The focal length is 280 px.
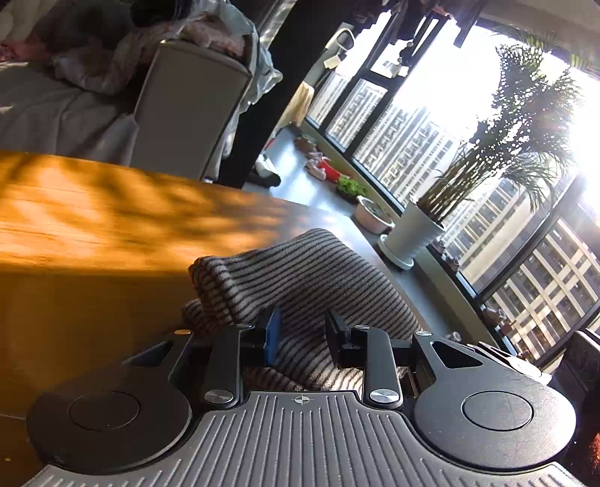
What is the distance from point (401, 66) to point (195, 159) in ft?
8.441

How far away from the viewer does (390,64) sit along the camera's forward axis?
2.375m

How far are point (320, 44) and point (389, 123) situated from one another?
5.770 feet

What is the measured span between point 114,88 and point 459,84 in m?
2.556

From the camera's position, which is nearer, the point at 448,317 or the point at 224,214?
the point at 224,214

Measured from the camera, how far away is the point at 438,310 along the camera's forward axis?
1.640 metres

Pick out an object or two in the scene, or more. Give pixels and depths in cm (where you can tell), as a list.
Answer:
- potted palm [409,232]: 174.2 cm
- striped garment [311,269]

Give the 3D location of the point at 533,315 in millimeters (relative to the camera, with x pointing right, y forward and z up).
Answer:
(1619, 1411, -478)

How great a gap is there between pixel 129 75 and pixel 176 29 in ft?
0.539

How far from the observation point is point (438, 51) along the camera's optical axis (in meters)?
2.030

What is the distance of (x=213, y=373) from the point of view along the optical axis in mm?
70

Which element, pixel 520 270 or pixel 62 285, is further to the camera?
pixel 520 270

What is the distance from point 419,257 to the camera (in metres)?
2.011

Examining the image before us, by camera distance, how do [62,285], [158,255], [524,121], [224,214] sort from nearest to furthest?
[62,285] → [158,255] → [224,214] → [524,121]

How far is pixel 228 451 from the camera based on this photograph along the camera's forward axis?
0.043m

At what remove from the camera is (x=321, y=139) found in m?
3.151

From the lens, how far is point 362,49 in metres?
2.833

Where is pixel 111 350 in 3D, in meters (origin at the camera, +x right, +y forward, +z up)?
(-0.114, 0.133, -0.062)
